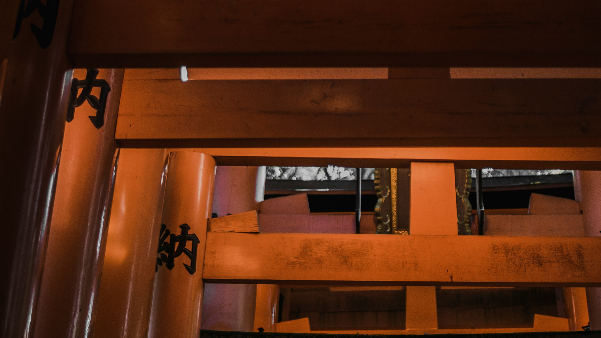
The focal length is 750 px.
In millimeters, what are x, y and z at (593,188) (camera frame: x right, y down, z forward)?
(3427, 221, 8532)

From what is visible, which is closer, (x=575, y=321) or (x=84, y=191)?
(x=84, y=191)

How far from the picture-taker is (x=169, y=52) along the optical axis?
293 centimetres

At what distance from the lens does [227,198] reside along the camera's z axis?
1005cm

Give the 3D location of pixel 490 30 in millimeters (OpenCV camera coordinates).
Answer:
(719, -521, 2813)

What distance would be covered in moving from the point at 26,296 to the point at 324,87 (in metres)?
1.83

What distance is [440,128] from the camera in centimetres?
367

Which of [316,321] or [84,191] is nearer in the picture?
[84,191]

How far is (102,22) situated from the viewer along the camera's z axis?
3.00 m

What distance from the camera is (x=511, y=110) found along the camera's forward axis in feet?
12.0

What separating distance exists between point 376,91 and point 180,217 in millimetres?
2239

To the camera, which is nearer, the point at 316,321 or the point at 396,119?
the point at 396,119

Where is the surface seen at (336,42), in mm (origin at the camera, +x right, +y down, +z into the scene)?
(139, -476, 2849)

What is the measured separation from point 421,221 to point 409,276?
1.72ft

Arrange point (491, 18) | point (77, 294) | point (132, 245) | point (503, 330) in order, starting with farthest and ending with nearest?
1. point (503, 330)
2. point (132, 245)
3. point (77, 294)
4. point (491, 18)

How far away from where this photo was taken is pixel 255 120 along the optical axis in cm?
387

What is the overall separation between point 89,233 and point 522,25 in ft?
7.20

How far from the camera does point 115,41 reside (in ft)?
9.73

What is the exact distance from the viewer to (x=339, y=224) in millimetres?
11932

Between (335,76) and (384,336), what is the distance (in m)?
2.10

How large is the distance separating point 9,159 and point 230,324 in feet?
19.8

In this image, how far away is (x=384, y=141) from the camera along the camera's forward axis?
12.4 feet

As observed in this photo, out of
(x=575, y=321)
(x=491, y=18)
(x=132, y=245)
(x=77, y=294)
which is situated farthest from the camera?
(x=575, y=321)
